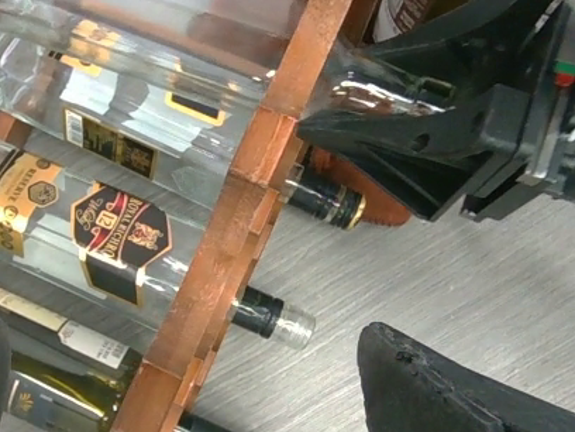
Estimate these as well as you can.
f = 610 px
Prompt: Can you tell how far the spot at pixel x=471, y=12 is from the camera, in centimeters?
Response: approx. 26.5 cm

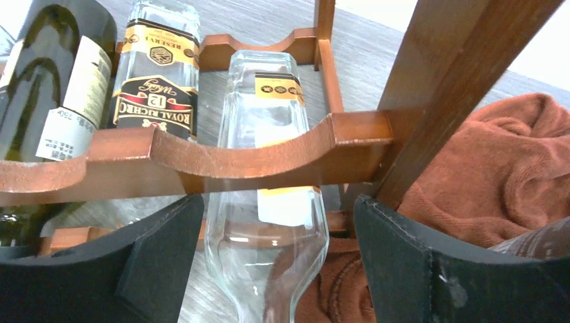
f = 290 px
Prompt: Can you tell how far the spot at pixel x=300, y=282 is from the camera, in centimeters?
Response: approx. 14.9 cm

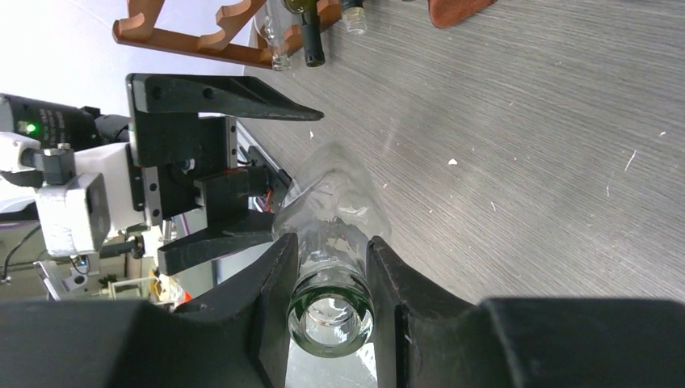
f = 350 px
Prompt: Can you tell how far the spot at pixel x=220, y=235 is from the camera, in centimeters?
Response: approx. 27.5 cm

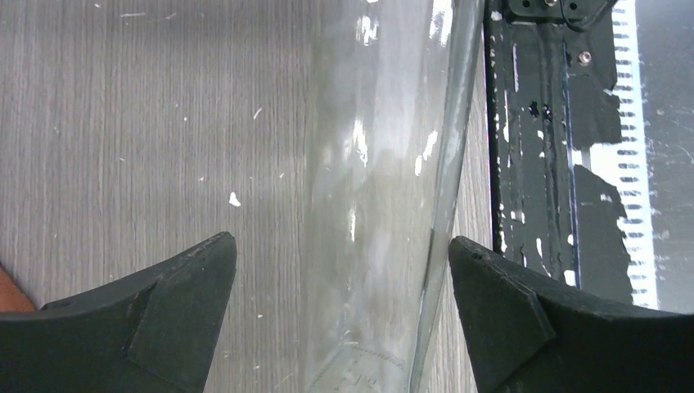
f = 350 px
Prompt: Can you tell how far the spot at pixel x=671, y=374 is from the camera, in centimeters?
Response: approx. 5.0 cm

